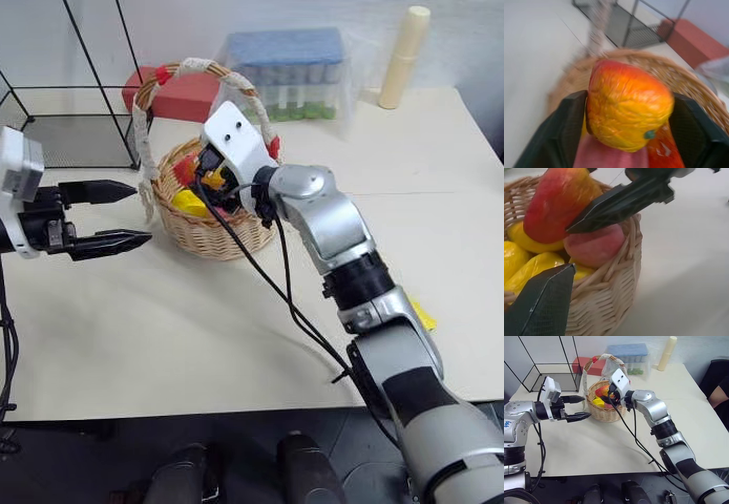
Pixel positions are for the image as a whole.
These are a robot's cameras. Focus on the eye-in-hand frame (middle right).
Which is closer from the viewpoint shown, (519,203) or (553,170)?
(553,170)

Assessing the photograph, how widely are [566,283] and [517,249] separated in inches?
7.84

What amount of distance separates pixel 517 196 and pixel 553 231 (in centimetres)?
15.3

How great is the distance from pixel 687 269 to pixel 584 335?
0.164 m

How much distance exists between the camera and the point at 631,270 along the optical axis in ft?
0.668

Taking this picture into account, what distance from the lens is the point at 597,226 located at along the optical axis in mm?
178

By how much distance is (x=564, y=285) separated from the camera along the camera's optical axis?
8.9cm

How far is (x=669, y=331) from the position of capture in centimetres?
25.3

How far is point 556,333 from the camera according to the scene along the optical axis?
0.076 metres

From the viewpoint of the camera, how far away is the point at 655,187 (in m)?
0.166

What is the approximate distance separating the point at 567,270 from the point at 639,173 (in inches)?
4.41

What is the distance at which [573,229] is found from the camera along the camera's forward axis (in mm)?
179

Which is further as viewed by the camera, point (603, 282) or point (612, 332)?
point (612, 332)

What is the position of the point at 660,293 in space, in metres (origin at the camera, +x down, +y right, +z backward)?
(0.052, 0.054, -0.286)

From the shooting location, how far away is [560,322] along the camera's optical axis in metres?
0.081

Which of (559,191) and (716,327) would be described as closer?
(559,191)

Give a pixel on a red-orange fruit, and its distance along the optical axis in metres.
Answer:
[559,200], 0.169 metres

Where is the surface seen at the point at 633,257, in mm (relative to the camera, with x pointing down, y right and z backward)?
(4, 14, -191)

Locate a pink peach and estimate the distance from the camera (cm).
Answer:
(598, 243), 19.9 cm
